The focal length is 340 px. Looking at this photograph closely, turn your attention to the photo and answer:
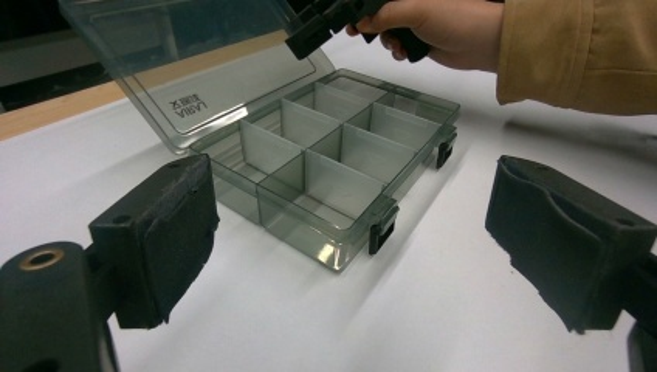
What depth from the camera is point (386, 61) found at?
1.642ft

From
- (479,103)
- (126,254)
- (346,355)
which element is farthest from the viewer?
(479,103)

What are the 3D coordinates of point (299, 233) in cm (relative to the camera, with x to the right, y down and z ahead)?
(-1.8, 2.8, 20.5)

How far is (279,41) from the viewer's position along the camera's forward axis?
0.32 metres

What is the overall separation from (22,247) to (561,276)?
0.912 feet

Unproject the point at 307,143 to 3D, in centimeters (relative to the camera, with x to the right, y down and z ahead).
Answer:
(-1.8, -3.7, 29.0)

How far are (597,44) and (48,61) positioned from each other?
6.039ft

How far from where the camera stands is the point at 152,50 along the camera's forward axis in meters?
0.25

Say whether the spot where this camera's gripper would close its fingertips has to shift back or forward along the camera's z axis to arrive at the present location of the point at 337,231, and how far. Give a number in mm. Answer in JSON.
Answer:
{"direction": "forward", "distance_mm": 66}

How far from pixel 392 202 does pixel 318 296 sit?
71 millimetres

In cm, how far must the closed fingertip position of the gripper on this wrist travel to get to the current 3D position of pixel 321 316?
10.1

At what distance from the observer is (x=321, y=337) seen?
17.4 cm

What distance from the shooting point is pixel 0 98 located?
1.44 metres

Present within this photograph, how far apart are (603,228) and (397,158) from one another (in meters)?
0.19

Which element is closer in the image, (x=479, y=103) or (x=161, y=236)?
(x=161, y=236)

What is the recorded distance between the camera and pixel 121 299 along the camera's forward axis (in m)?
0.07

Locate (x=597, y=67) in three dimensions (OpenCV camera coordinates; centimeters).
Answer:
(22.6, -10.0, 28.0)

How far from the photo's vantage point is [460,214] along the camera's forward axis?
252 mm

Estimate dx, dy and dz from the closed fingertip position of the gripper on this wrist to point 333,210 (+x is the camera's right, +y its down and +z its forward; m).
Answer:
(-0.006, 0.015, 0.135)

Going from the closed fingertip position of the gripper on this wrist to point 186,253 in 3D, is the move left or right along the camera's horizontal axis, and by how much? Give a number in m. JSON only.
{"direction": "left", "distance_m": 0.045}

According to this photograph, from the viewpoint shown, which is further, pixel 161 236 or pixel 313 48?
pixel 313 48

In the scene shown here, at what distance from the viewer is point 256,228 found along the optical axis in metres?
0.23

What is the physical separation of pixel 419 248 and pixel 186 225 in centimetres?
17.5

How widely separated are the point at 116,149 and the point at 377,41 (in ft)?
1.44

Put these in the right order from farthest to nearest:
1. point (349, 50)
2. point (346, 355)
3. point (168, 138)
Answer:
point (349, 50)
point (168, 138)
point (346, 355)

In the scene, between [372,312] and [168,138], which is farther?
[168,138]

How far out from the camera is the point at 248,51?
29.9cm
